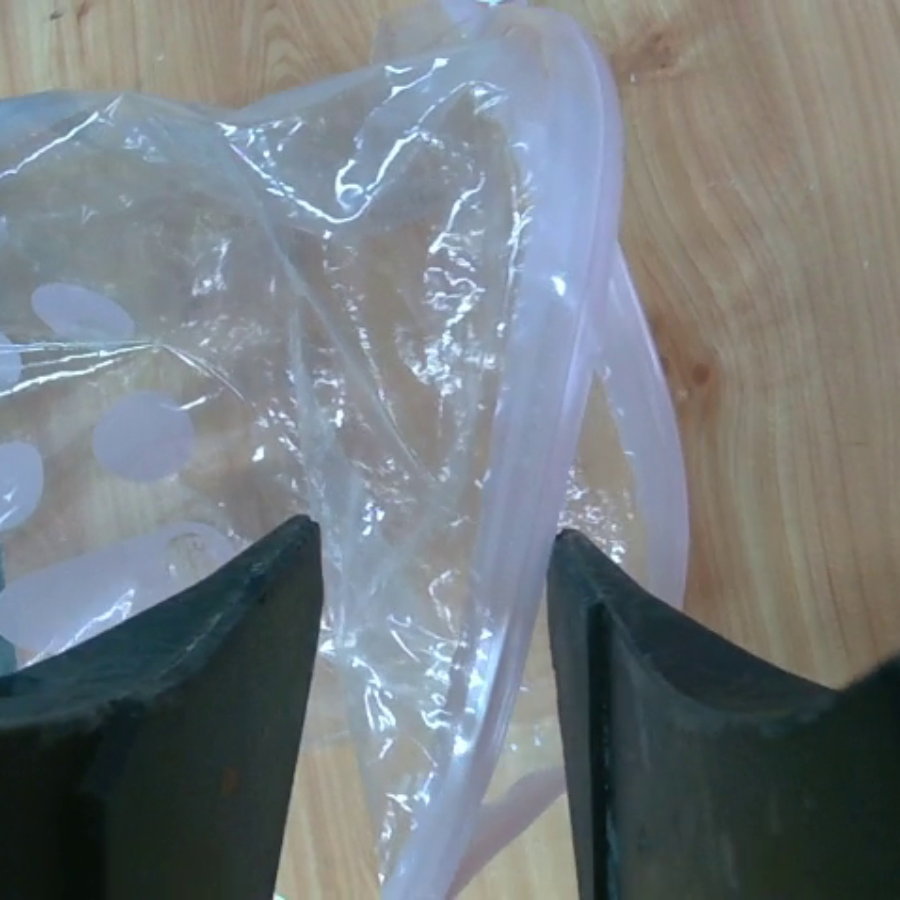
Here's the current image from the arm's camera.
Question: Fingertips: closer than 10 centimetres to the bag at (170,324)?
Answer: no

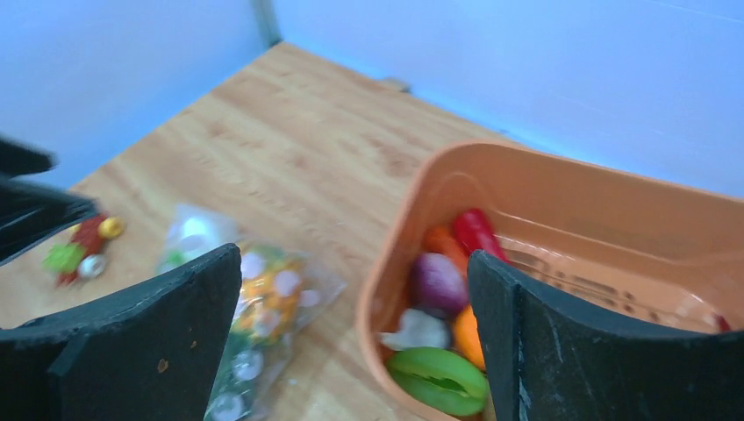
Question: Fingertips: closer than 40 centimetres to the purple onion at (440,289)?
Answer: yes

